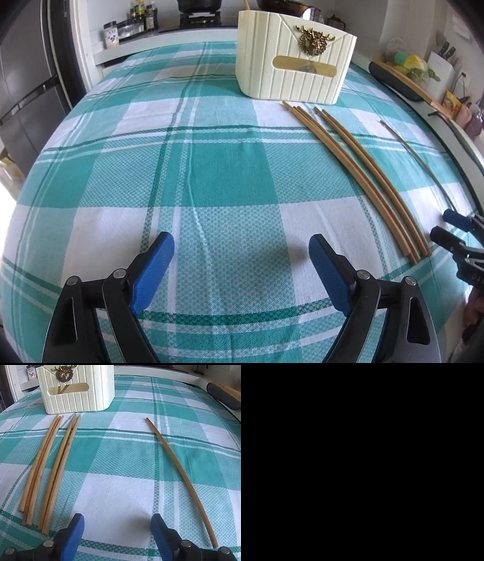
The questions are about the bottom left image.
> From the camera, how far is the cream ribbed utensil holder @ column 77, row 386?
Approximately 24.6 cm.
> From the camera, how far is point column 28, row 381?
Approximately 62.2 cm.
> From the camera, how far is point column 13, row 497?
Approximately 13.2 cm.
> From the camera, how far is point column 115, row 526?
Approximately 11.6 cm.
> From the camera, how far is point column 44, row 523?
Approximately 11.0 cm.
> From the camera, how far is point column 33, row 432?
Approximately 24.3 cm.
